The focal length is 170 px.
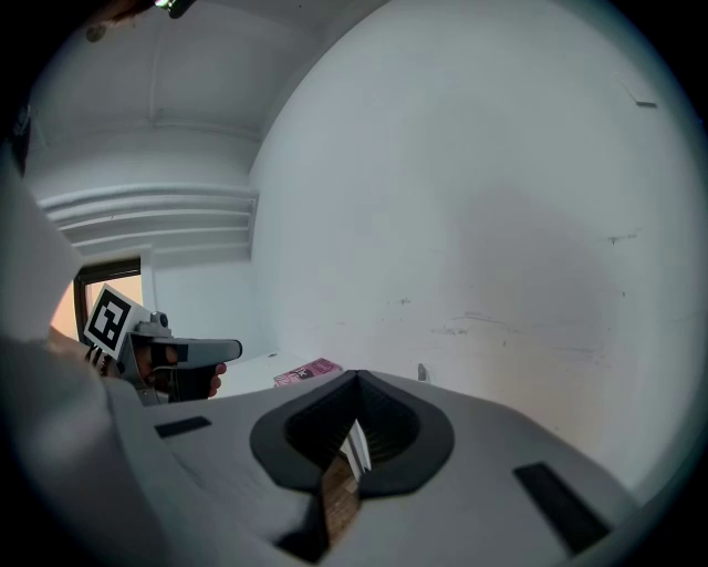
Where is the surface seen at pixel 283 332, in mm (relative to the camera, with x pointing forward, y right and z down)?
(1061, -486, 322)

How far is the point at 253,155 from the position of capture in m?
1.475

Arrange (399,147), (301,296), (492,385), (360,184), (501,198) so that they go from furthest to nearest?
(301,296) → (360,184) → (399,147) → (492,385) → (501,198)

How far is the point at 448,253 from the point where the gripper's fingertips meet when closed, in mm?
334

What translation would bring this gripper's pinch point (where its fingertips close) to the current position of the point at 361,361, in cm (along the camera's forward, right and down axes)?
(46.2, 2.8, 22.0)

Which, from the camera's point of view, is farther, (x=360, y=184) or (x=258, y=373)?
(x=258, y=373)

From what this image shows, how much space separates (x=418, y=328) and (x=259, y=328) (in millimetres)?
1494

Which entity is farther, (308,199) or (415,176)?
(308,199)

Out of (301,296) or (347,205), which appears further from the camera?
(301,296)

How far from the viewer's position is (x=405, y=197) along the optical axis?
384 millimetres

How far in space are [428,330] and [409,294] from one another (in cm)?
10.3

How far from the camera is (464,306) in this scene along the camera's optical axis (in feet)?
1.060

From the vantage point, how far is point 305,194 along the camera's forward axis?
2.268ft

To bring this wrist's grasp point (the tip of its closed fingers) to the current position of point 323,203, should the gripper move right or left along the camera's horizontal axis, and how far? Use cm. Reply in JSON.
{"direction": "left", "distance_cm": 11.7}

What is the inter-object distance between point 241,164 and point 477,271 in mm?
2251

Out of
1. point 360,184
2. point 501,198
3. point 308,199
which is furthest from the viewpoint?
point 308,199

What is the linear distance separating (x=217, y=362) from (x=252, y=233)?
1552 millimetres

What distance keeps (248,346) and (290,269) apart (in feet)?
3.219

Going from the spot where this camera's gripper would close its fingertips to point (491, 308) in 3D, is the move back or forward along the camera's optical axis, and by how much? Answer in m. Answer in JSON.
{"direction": "forward", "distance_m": 0.176}

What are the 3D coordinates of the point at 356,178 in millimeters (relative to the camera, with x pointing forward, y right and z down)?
(481, 4, -340)

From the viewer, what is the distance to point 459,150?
271 millimetres

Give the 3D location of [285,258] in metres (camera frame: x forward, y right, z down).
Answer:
(0.894, -0.390, -0.151)

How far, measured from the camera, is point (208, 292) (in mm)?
1150

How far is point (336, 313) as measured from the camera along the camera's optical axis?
63.0 cm

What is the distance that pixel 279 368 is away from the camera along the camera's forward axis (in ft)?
2.885

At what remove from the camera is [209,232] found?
1188mm

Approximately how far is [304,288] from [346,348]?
34.7cm
